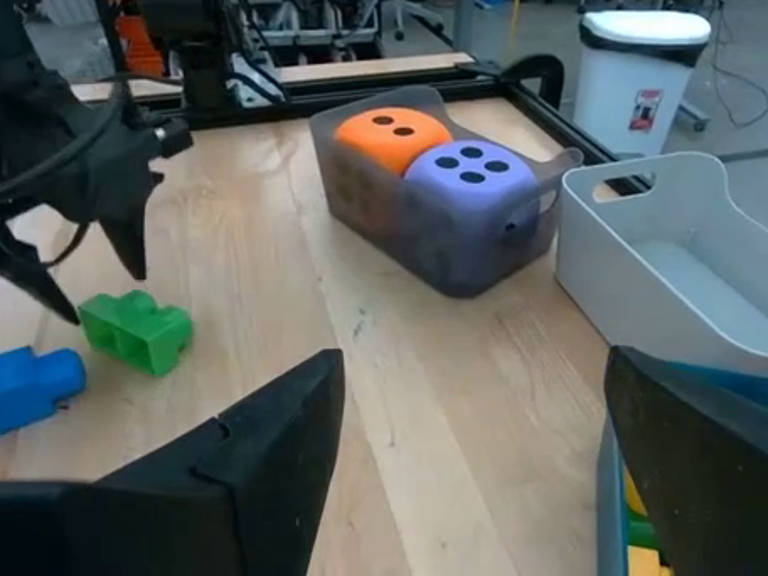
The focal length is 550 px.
How far left/right, up/down and in/out from the fingertips is the blue brick at (7, 388)? Tell me briefly.
Shift 23.2 centimeters left, 10.2 centimeters down and 15.2 centimeters forward.
does the green brick at (142, 332) fall within 70 centimeters of gripper tips
True or false?
true
